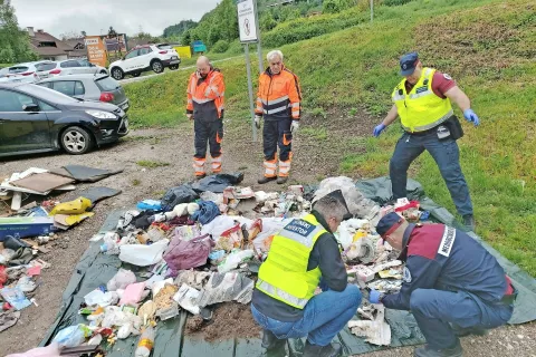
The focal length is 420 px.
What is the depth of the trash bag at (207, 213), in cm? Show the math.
Edges: (192, 214), (220, 214)
Actual size ≈ 31.8 cm
Size in the image = 220 - 192 = 28 px
Distance from the camera = focal length · actual size / size in the image = 420 · 31.8 / 28 = 477.0 cm
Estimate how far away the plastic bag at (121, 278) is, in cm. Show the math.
Edges: (106, 288), (134, 272)
Actual size ≈ 29.0 cm
Size in the image = √((134 - 106)² + (288 - 272)²) = 32 px
Distance from the camera = focal length · actual size / size in the image = 420 · 29.0 / 32 = 380.6 cm
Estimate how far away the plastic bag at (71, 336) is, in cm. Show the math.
Edges: (51, 340), (91, 332)
Actual size ≈ 30.3 cm
Size in the image = √((91 - 51)² + (340 - 332)²) = 41 px
Distance from the camera = focal length · actual size / size in the image = 420 · 30.3 / 41 = 310.4 cm
